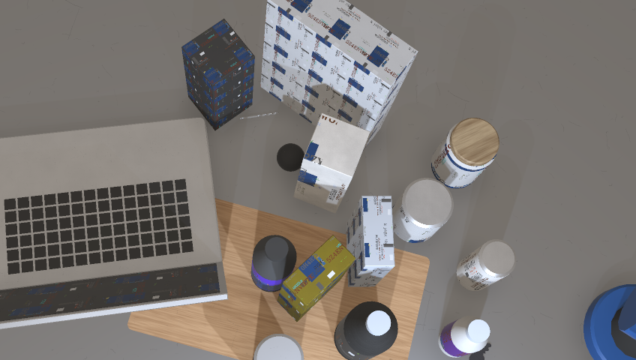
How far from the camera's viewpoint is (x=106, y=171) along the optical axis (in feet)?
4.311

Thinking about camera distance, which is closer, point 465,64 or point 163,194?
point 163,194

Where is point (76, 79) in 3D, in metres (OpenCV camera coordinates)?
(-0.372, -0.155, 1.361)

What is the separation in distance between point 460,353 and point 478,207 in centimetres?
24.1

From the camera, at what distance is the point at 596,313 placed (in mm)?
1300

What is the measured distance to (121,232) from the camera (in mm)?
1291

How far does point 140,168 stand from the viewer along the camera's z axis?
132.0 centimetres

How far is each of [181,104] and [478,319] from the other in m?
0.555

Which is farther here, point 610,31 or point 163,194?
point 610,31

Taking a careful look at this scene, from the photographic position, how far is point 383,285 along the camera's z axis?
131.8cm

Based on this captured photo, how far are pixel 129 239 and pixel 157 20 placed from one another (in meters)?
0.357

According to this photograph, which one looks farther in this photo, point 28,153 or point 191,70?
point 28,153

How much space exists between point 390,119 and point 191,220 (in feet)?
1.142

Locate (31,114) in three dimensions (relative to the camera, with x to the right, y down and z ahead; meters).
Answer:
(-0.434, -0.099, 1.340)

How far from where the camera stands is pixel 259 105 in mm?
1377

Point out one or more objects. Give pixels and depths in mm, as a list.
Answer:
- box [330,163]: 1150 mm

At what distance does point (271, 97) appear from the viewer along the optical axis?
1.382 m

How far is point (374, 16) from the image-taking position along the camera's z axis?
143.6cm
